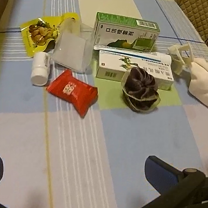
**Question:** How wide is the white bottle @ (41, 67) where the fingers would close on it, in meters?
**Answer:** about 0.025 m

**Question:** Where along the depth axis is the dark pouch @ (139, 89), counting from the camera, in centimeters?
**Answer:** about 29.5 cm

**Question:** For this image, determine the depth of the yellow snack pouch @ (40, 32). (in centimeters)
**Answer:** about 35.9 cm

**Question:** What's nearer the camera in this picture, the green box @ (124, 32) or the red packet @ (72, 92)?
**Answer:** the red packet

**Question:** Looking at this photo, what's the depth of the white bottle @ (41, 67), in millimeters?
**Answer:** about 303 mm

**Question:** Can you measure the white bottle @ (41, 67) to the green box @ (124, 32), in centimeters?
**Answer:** about 15.9 cm

